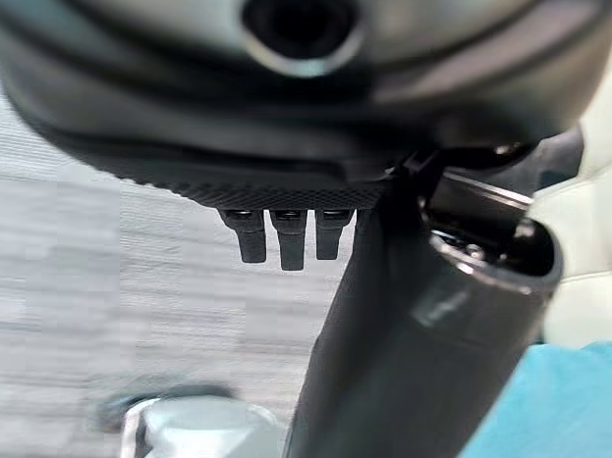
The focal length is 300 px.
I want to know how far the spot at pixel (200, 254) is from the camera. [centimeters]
62.4 cm.
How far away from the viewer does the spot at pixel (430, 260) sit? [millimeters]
59 mm.
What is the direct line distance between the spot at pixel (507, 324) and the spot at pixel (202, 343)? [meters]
0.612 m.
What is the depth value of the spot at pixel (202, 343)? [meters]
0.583 m.
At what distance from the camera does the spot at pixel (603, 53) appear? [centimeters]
4.7 cm.
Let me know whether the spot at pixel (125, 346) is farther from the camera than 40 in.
No.
